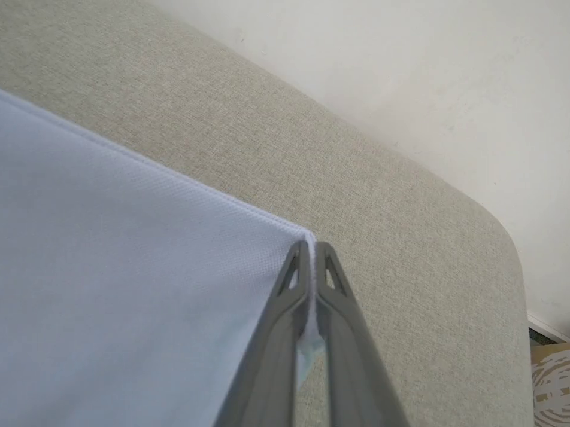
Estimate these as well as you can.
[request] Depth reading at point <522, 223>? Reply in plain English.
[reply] Looks like 46.8 centimeters.
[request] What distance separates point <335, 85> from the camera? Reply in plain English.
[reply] 42.1 centimeters, roughly.
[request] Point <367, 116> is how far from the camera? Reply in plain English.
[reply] It's about 43.8 centimeters away.
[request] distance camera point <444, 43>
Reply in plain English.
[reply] 32.0 centimeters from the camera.
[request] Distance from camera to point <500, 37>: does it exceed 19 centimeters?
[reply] Yes
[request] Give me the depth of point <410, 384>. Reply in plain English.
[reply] Somewhere near 19.8 centimeters.
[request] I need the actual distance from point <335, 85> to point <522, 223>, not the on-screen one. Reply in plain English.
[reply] Somewhere around 39.7 centimeters.
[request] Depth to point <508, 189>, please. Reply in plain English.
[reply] About 43.0 centimeters from the camera.
